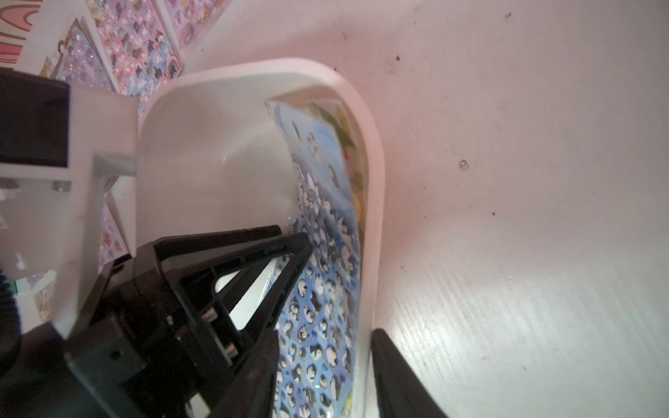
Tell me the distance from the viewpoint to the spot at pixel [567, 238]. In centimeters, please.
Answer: ~11.9 centimetres.
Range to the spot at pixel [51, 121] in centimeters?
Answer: ~9.3 centimetres.
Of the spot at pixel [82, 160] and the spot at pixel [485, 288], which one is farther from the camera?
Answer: The spot at pixel [485, 288].
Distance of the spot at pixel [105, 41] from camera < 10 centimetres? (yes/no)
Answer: No.
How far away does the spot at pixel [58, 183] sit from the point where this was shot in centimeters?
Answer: ~9.6 centimetres.
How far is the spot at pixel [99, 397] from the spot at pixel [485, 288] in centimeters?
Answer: ~18.3 centimetres.
